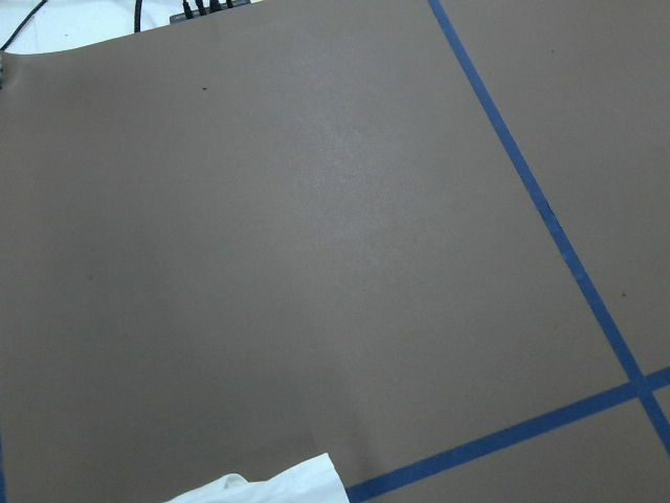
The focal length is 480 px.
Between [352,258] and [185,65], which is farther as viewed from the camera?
[185,65]

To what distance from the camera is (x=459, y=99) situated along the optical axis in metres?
0.39

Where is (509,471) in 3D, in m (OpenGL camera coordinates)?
(0.104, -0.132, -0.289)

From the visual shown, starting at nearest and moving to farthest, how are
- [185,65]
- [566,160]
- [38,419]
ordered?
1. [38,419]
2. [566,160]
3. [185,65]

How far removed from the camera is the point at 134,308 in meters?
0.33

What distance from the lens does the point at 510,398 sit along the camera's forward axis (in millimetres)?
305

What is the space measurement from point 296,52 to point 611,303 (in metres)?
0.31

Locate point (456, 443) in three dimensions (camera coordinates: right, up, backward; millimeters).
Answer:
(74, -118, -295)

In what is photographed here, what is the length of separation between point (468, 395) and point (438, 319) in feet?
0.17

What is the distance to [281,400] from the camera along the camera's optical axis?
1.005 feet

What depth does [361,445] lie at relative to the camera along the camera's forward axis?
29.6 centimetres

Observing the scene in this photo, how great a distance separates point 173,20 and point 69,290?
26.5cm

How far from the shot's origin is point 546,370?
0.31m

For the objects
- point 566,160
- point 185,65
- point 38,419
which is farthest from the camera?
point 185,65

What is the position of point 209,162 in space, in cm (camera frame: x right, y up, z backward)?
(-9.7, 6.7, -37.3)

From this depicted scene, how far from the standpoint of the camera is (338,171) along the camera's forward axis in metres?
0.37

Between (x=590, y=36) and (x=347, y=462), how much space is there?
400mm

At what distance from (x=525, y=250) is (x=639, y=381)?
0.11 m

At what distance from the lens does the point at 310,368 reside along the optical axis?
314 millimetres

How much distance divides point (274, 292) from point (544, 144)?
23.7 cm

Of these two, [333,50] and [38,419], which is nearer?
[38,419]

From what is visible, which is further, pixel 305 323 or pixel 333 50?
pixel 333 50

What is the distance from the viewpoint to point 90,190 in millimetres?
364
